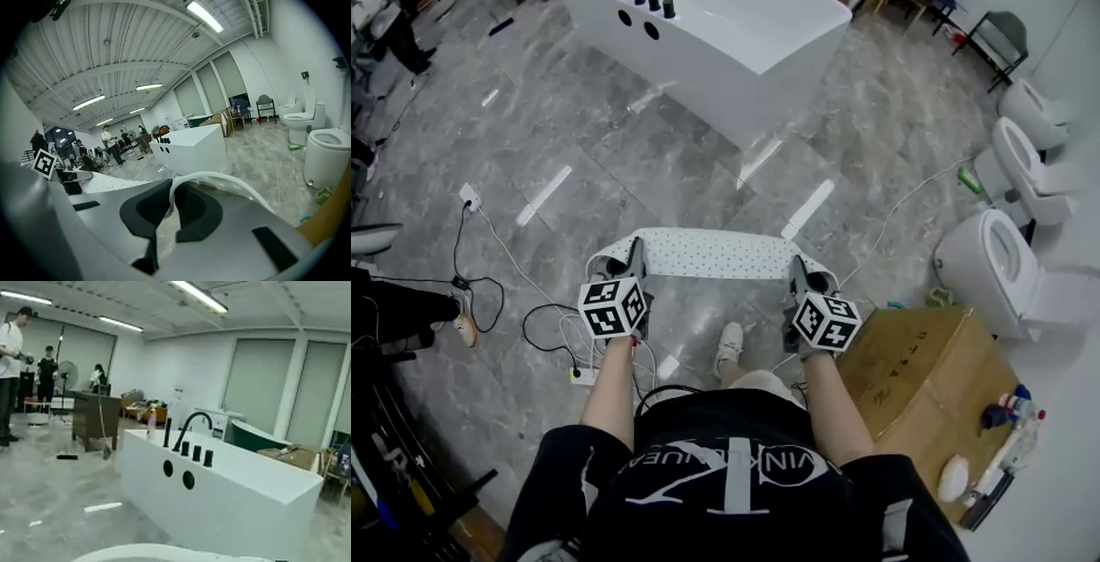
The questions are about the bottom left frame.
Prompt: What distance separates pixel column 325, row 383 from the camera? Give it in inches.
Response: 118.6 inches.

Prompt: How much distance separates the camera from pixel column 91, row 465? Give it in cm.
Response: 251.3 centimetres.

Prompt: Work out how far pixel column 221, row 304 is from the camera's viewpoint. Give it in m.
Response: 3.365 metres.

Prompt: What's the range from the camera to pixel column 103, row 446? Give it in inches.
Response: 127.5 inches.

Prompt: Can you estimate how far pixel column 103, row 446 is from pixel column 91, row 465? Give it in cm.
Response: 74.1 centimetres.

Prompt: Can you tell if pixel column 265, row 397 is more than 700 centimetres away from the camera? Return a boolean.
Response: False

